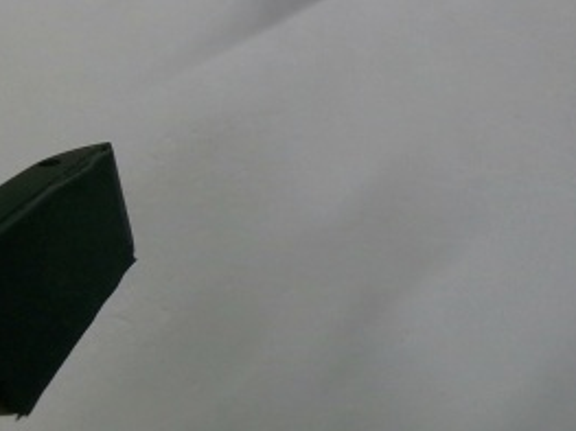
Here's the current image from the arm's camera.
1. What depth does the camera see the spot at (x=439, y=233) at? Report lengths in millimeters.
194 mm.
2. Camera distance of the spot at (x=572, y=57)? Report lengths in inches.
9.1 in.
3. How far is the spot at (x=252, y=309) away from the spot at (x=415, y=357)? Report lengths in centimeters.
6.4 cm.
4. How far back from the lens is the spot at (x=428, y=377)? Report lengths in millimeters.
170 mm.
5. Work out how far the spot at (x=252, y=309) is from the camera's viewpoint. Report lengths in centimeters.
18.5 cm.
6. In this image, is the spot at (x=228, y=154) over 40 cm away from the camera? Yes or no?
No.
